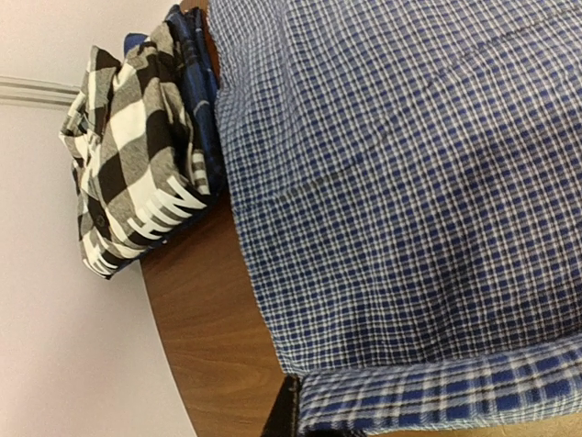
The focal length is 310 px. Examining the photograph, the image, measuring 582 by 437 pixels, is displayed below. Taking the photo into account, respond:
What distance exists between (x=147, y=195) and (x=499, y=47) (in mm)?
251

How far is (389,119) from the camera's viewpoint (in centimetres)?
15.5

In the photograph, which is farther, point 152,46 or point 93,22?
point 93,22

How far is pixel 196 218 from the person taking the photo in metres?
0.249

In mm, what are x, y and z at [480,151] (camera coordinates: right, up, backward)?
(91, 33, -127)

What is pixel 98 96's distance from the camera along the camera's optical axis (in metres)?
0.250

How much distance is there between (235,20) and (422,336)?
0.279m

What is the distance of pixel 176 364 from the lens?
31.7 centimetres

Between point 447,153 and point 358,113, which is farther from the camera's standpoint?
point 358,113

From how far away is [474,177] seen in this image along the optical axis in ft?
0.425

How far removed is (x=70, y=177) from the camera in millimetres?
392

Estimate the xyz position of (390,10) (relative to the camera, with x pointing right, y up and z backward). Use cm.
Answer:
(5.8, 12.5, -15.0)

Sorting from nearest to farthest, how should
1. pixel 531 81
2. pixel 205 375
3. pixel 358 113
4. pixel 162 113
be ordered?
1. pixel 531 81
2. pixel 358 113
3. pixel 162 113
4. pixel 205 375

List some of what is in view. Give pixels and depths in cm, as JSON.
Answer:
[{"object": "navy shirt", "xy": [197, 100], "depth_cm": 23.1}, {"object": "black-and-white plaid shirt", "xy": [126, 146], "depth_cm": 23.2}]

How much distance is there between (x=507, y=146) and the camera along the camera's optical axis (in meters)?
0.119

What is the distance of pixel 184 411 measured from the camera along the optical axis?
1.088 ft

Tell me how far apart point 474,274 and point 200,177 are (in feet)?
0.628
